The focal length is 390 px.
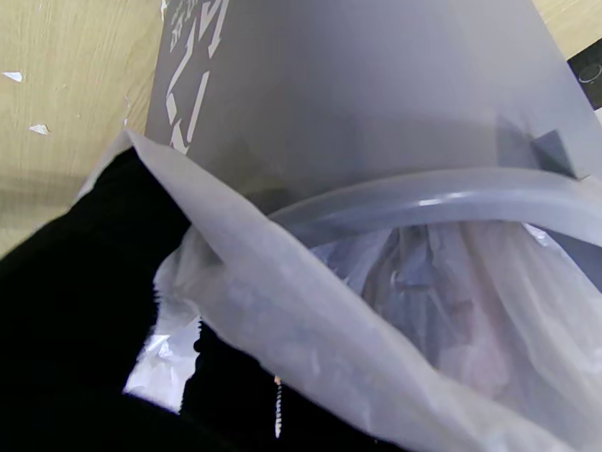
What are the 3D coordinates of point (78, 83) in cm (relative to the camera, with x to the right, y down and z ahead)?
(-20.0, -12.8, 34.8)

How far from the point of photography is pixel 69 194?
0.530 meters

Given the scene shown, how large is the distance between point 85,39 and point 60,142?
161 mm

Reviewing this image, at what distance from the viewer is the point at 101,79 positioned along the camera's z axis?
34.8 centimetres

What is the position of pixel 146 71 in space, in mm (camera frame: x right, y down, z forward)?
(-137, -137, 346)

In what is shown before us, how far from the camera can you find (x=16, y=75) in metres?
0.330

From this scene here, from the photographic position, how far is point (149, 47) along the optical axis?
0.323 metres

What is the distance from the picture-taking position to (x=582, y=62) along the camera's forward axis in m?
0.411

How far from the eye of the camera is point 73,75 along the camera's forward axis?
0.339 meters

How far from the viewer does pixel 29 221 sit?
0.590 meters

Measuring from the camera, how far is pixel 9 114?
0.373m

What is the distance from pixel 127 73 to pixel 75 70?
0.043m

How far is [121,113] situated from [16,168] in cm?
17.6

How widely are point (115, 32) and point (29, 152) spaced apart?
214mm

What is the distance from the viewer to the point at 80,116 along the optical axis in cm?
38.9

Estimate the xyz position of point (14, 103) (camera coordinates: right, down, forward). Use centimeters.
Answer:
(-26.9, -11.5, 36.0)
